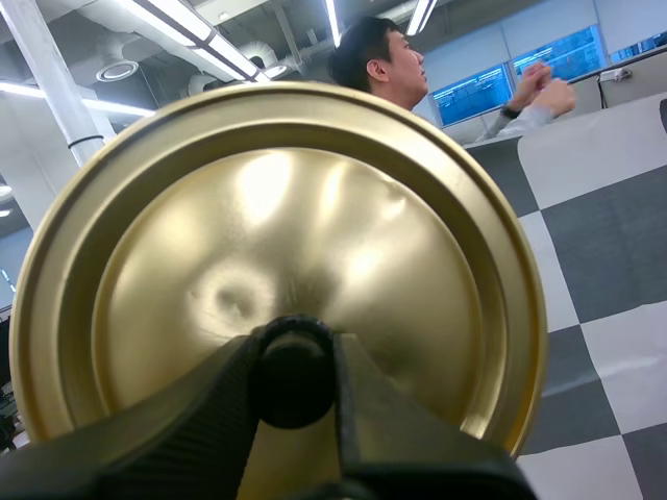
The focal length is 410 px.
### distance camera the spot at <200, 332>
around 14.8 cm

### From this vantage point, how far off is the spot at <208, 167>?
around 15.2 cm

### For the spot at <479, 229> and the spot at <307, 29>, whose distance to the camera is larger?
the spot at <307, 29>

